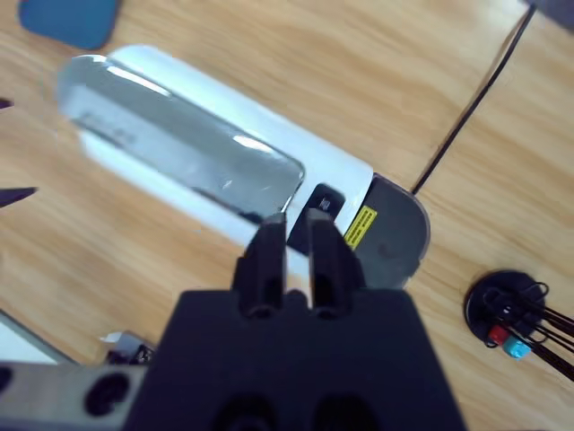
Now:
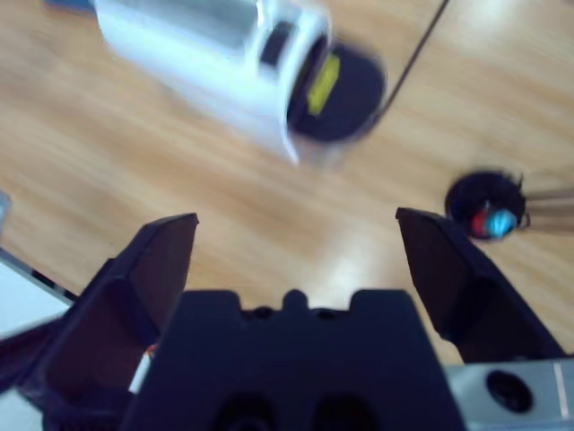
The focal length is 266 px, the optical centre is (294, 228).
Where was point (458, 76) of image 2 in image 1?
[492, 167]
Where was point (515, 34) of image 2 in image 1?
[560, 123]
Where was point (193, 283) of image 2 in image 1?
hidden
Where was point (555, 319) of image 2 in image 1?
[556, 415]
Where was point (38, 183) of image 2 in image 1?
[29, 241]
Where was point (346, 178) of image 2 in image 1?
hidden
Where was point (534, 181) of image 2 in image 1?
[557, 284]
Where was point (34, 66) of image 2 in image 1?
[20, 110]
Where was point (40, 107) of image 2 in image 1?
[29, 158]
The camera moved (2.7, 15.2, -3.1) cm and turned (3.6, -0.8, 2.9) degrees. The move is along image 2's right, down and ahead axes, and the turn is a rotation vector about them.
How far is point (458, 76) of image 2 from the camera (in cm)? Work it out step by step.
Same point in image 1: (492, 167)
Lens distortion: small
With the camera's turn undone = (492, 167) rotated by (-3.6, 0.8, -2.9) degrees = (492, 174)
Disparity in y = 174 - 76 = 98 px
Pixels from centre = 174 - 228 = -54 px
Depth = (focal length * move down - pixels from centre * move ahead) / disparity = (266 * 15.2 - (-54) * (-3.1)) / 98 = (4043.2 - 167.4) / 98 = 3875.8 / 98 = 39.5 cm
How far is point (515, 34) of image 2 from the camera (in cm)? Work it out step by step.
Same point in image 1: (560, 123)
Lens distortion: too large to triangulate
Depth: about 38.3 cm
